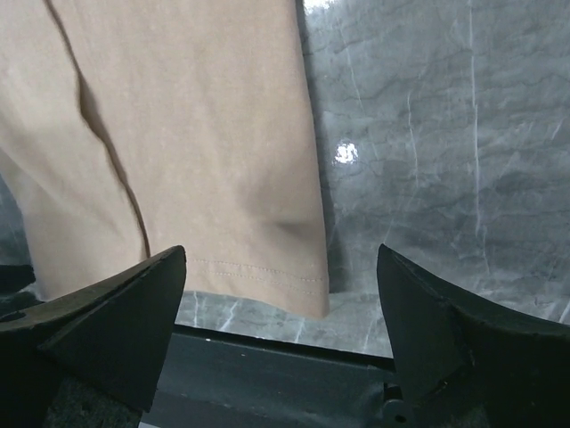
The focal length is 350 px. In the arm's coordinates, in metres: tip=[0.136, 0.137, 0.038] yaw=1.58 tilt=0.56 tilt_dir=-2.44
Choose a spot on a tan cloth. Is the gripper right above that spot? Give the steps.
Tan cloth: at (194, 98)
Spot straight below the gripper: (304, 225)
Gap right in the picture ≈ -0.056 m
Gap up in the picture ≈ 0.059 m
Picture right, in the arm's axes = (cos(yaw), sin(yaw)) = (cos(1.58), sin(1.58)) = (-0.009, 1.000)
Picture up, in the arm's axes = (-sin(yaw), cos(yaw)) = (-1.000, -0.009)
Move = gap right × picture right + gap up × picture up = -0.056 × (-0.009, 1.000) + 0.059 × (-1.000, -0.009) = (-0.058, -0.057) m
Goal = tip + move = (0.136, 0.137) + (-0.058, -0.057) = (0.078, 0.080) m
Length of the move = √((-0.058)² + (-0.057)²) = 0.081 m
Lined up (within 0.02 m)? 0.081 ≥ 0.02, so no
